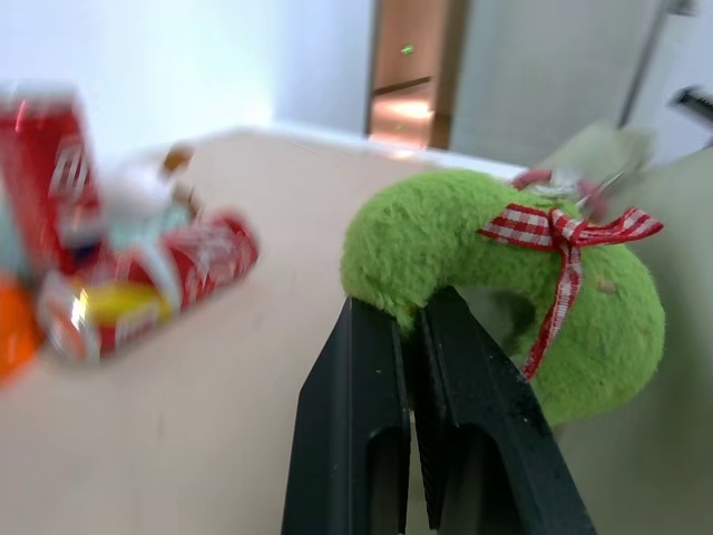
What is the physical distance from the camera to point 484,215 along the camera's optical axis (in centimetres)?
8.5

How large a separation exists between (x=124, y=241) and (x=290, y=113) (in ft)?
2.138

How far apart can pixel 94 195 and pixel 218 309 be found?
117 millimetres

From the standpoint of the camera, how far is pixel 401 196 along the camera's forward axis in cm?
8.5

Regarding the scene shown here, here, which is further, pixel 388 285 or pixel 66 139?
pixel 66 139

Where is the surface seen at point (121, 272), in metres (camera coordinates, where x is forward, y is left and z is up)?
(0.268, 0.144, -0.003)

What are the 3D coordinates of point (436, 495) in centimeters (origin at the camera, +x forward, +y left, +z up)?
(6.6, -1.2, -3.5)

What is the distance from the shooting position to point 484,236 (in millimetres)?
86

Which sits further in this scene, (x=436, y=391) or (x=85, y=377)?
(x=85, y=377)

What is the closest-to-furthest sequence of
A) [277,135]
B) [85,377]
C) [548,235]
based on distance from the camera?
[548,235], [85,377], [277,135]

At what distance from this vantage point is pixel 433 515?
6.8 centimetres

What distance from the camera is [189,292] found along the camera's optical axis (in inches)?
11.68

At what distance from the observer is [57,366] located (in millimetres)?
266

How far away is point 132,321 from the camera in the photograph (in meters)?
0.264

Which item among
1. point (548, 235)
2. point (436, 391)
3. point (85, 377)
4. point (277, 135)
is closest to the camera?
point (436, 391)

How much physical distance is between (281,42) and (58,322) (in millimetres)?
766

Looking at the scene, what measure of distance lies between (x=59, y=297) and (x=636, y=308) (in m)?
0.273

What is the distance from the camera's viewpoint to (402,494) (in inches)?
2.53

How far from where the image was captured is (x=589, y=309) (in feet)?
0.282

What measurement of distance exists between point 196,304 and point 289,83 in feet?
2.318

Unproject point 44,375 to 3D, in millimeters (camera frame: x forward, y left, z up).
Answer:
(259, 187, -65)

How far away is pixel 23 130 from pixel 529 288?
30.2 cm
